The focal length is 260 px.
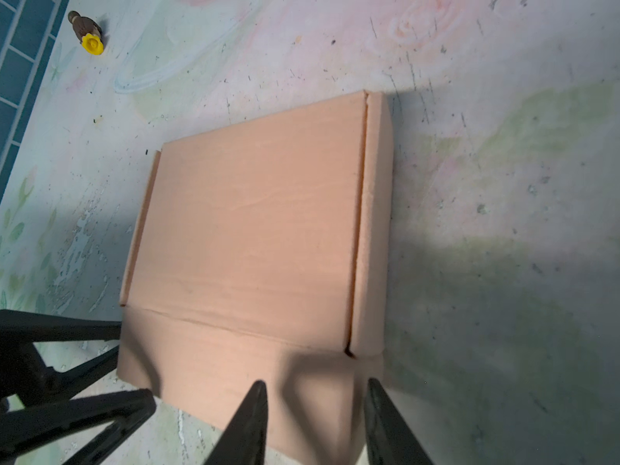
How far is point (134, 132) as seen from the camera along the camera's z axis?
293 millimetres

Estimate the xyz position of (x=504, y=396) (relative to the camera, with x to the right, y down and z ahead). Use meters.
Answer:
(0.078, 0.062, 0.103)

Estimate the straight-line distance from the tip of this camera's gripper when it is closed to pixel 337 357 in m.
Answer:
0.016

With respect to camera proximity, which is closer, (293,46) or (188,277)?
(188,277)

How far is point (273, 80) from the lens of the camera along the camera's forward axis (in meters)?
0.208

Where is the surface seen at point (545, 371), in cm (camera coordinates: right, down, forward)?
(9.2, 5.0, 9.9)

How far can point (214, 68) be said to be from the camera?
248mm

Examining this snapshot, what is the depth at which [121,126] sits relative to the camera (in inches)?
12.31

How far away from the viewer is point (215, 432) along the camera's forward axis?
160 millimetres

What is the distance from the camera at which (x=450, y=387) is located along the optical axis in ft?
0.365

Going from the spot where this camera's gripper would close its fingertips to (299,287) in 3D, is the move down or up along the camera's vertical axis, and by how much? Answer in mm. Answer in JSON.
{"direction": "up", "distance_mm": 33}

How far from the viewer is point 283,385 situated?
0.332ft

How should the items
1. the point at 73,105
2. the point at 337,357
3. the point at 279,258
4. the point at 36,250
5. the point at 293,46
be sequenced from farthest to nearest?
the point at 73,105
the point at 36,250
the point at 293,46
the point at 279,258
the point at 337,357

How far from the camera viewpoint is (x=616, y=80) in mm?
111

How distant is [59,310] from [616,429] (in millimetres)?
433

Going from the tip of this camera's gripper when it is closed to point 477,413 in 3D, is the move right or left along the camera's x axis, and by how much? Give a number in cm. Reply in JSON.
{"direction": "right", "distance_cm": 7.0}

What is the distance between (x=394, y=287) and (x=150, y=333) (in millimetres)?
136

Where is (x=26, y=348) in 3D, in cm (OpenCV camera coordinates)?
(-16.1, 6.1, 14.7)

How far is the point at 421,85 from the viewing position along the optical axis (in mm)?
150

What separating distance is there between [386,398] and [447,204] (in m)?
0.090

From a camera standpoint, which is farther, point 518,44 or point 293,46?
point 293,46

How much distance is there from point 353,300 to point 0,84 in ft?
2.517

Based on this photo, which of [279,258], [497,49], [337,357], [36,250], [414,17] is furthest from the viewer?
[36,250]

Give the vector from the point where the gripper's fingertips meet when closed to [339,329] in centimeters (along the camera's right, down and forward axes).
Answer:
(1.1, -2.1, 0.3)

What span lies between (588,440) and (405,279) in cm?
8.1

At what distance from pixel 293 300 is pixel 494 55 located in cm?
15.2

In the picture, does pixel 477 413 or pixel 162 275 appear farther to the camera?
pixel 162 275
